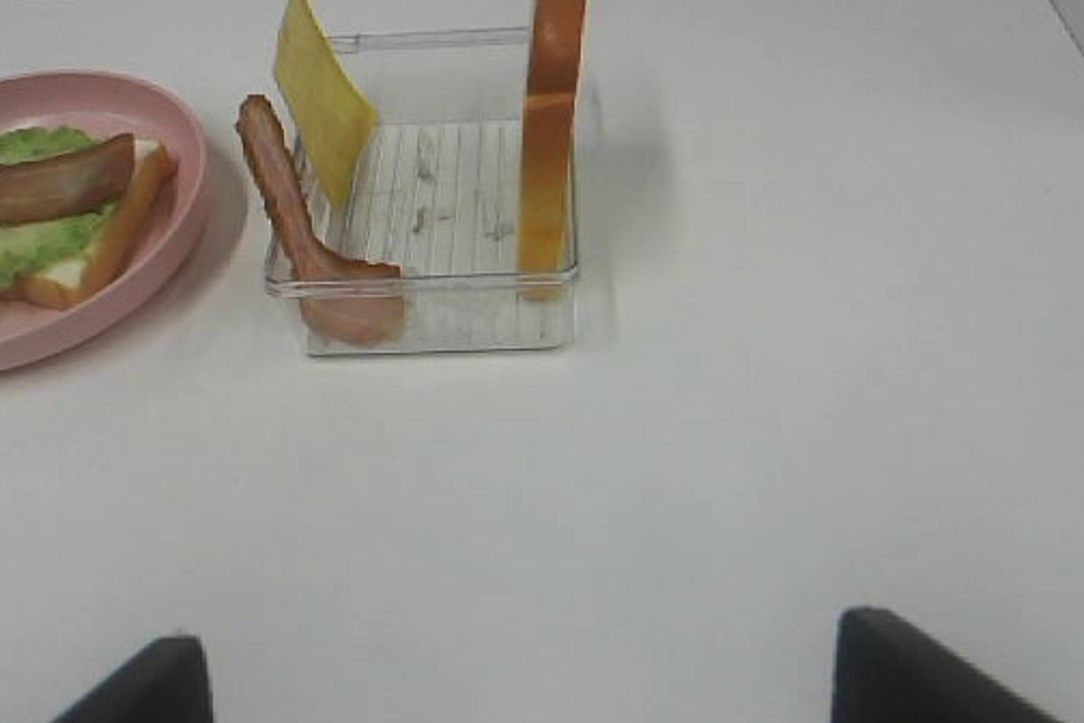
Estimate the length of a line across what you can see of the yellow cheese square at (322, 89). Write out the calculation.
True size: about 8.9 cm
Opposite edges: (288, 1), (355, 173)
Size in the image = sqrt((355 - 288)^2 + (173 - 1)^2) = 185 px
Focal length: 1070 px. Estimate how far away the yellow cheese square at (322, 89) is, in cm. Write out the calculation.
Depth = focal length * true size / size in the image = 1070 * 8.9 / 185 = 51.5 cm
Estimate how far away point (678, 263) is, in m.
0.507
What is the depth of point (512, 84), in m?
0.576
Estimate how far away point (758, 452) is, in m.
0.432
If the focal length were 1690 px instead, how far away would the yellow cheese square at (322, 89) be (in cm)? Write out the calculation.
Depth = focal length * true size / size in the image = 1690 * 8.9 / 185 = 81.3 cm
